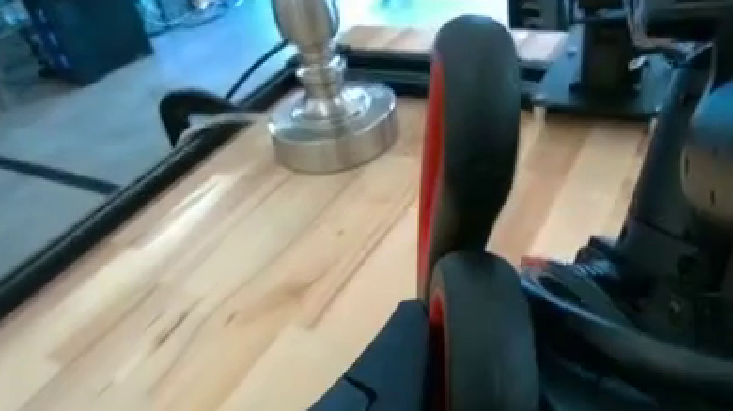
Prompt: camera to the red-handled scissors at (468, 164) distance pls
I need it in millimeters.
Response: ~81 millimetres

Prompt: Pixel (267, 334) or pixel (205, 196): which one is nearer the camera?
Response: pixel (267, 334)

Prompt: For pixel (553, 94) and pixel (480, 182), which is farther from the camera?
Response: pixel (553, 94)

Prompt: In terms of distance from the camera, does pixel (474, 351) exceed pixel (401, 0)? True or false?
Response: false

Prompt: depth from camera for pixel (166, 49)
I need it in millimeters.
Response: ~3402 millimetres

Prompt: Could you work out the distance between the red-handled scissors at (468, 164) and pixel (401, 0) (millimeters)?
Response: ~3389 millimetres

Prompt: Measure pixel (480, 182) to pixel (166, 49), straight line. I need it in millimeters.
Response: ~3597 millimetres

